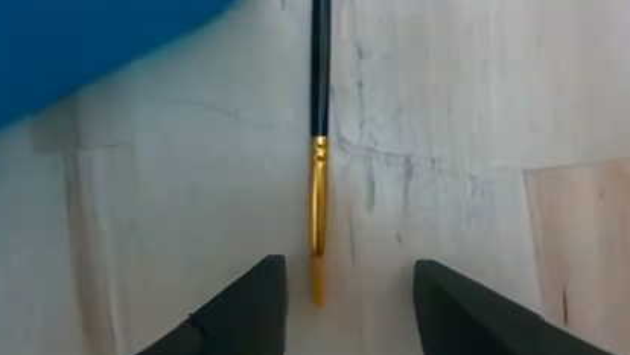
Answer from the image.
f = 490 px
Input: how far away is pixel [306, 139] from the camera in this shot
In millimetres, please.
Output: I'd estimate 107 millimetres.
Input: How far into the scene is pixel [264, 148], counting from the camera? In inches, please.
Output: Roughly 4.2 inches.
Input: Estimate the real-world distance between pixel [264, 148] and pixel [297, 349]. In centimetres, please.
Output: About 4.3 centimetres, straight-line.
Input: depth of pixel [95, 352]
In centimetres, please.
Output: 10.0 centimetres, roughly.
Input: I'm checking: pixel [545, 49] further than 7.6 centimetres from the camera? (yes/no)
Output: yes
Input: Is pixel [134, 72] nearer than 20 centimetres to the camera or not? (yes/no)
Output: yes
